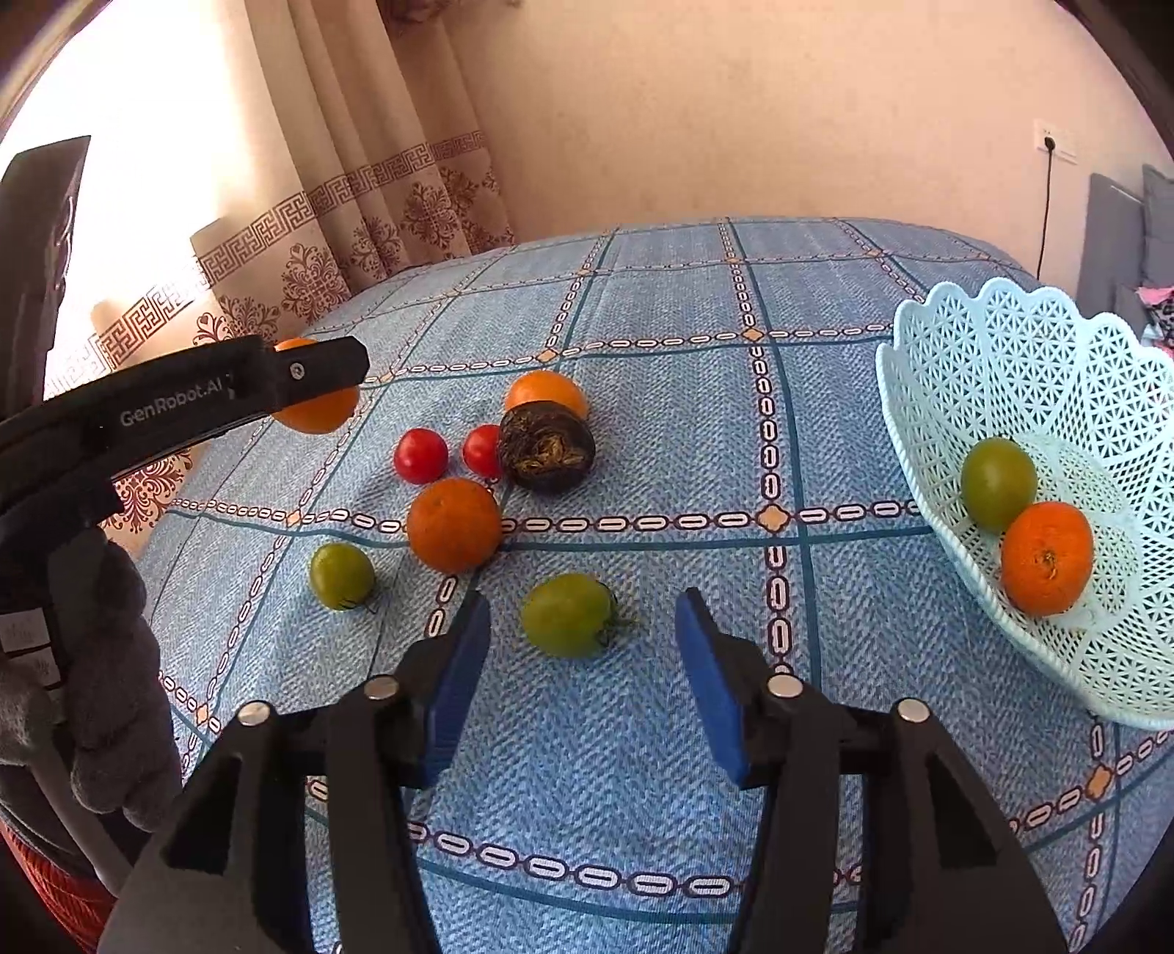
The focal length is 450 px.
- To slide the orange @ (320, 415) toward the green tomato @ (569, 610), which way do I push it, right or left, from the camera's view?
Options: right | left
- right
- Treating the image as a 2D array with row 0 at the bottom, is the orange @ (320, 415) in a higher-numbered row than the green fruit @ (340, 568)?
Options: yes | no
- yes
- A person stands opposite the camera, facing it. Is 'reach left from the green tomato @ (569, 610)' the right advice for getting the orange @ (320, 415)?
Options: yes | no
- no
- If this photo were cut into a left photo and a right photo, which one, right or left, would the green fruit @ (340, 568) mostly fit into?
Options: left | right
- left
